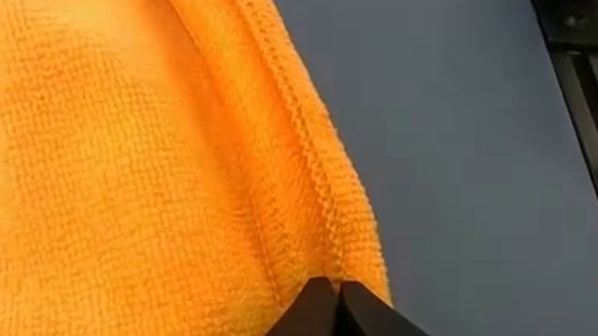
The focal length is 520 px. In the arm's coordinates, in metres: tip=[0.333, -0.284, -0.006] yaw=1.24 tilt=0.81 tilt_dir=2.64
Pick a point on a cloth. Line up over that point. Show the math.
Cloth: at (280, 223)
Where the gripper would land: (335, 309)
Error right in the image ≈ -0.012 m
Error up in the image ≈ 0.018 m
Image right, in the arm's axes = (cos(yaw), sin(yaw)) = (cos(1.24), sin(1.24)) = (0.325, 0.946)
Image up, in the arm's axes = (-sin(yaw), cos(yaw)) = (-0.946, 0.325)
Move = error right · image right + error up · image up = -0.012 · (0.325, 0.946) + 0.018 · (-0.946, 0.325) = (-0.021, -0.006) m
Goal = tip + move = (0.333, -0.284) + (-0.021, -0.006) = (0.312, -0.290) m
Length of the move = √((-0.021)² + (-0.006)²) = 0.022 m
Lined up to begin with (within 0.02 m)? 0.022 ≥ 0.02, so no
